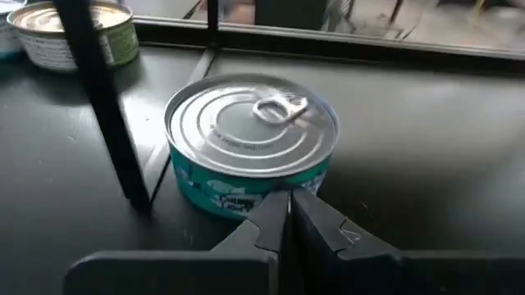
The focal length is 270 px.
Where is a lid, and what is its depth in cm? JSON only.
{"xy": [252, 126], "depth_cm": 12.7}
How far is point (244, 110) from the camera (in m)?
0.134
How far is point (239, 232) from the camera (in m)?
0.066
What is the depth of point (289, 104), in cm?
13.7
